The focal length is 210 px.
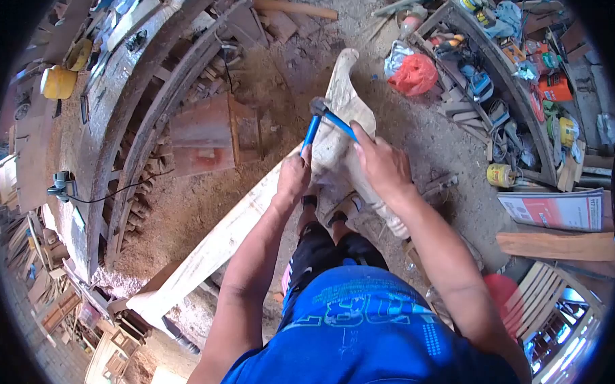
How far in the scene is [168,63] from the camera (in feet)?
2.561

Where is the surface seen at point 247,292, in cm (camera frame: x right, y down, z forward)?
(-10.6, 17.8, 32.7)

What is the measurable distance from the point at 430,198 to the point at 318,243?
0.927 meters

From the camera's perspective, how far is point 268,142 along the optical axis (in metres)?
1.150

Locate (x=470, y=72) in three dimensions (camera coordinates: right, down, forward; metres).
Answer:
(0.876, -0.652, 0.718)

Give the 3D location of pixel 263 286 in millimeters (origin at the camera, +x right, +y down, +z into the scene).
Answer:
(-85, 180, 364)

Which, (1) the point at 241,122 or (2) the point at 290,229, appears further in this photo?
(2) the point at 290,229

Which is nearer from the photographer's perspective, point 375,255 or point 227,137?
point 375,255

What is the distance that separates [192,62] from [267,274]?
811 millimetres

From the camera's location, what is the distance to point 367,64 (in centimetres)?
98.5

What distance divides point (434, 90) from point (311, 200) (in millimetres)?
1007

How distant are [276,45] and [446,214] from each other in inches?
59.96

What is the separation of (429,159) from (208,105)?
1.216m

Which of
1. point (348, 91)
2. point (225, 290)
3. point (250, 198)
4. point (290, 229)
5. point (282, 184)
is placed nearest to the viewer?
point (225, 290)

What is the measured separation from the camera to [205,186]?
4.091 ft

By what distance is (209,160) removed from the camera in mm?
733

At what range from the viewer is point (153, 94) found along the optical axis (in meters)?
1.026

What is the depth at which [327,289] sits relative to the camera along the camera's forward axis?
1.098 feet

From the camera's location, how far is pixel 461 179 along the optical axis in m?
1.126

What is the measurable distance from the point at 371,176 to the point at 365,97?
87.9cm

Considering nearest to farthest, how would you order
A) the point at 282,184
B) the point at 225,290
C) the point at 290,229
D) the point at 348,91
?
the point at 225,290 < the point at 282,184 < the point at 348,91 < the point at 290,229

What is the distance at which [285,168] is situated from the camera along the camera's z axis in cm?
45.8

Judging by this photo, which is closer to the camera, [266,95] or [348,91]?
[348,91]
